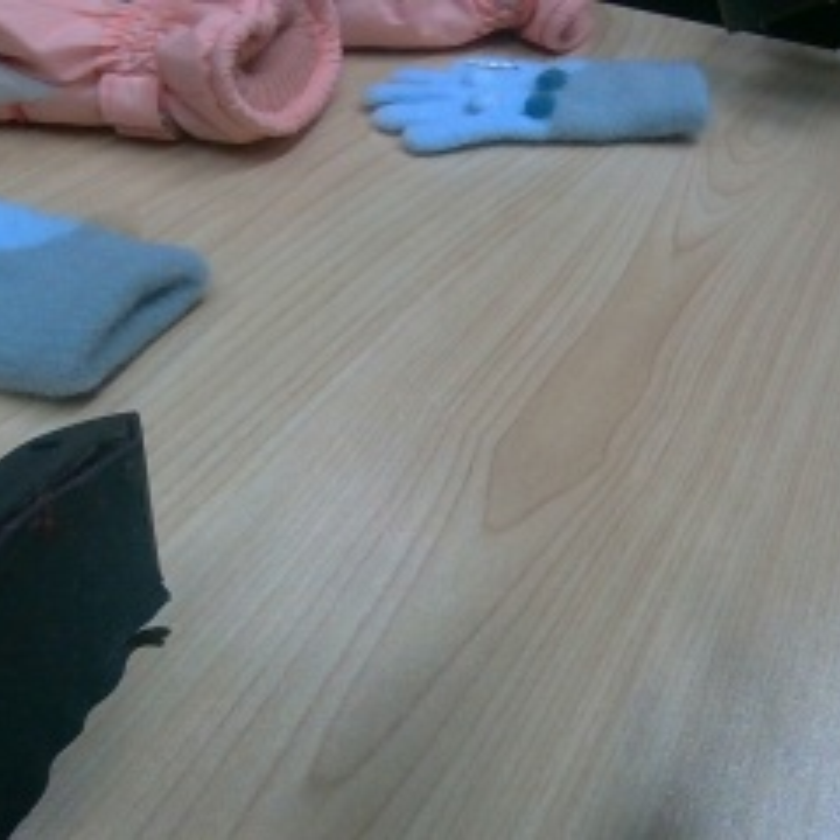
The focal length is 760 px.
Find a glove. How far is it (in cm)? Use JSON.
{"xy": [495, 99], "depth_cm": 29.5}
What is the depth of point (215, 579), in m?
0.144
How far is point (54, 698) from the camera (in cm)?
7.1
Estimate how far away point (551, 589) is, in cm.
14.6
